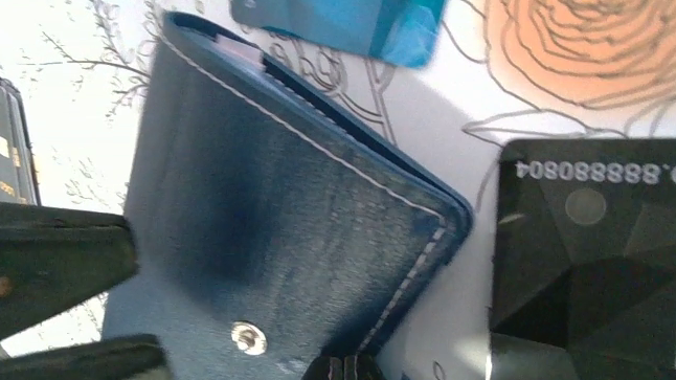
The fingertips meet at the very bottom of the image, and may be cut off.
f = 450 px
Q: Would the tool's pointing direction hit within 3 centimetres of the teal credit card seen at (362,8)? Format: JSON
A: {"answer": false}
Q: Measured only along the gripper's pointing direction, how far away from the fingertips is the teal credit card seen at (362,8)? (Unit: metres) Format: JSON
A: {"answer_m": 0.023}
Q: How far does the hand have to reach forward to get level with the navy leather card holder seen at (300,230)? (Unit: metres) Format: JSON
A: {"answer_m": 0.007}
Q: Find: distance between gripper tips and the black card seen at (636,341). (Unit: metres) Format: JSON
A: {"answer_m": 0.053}
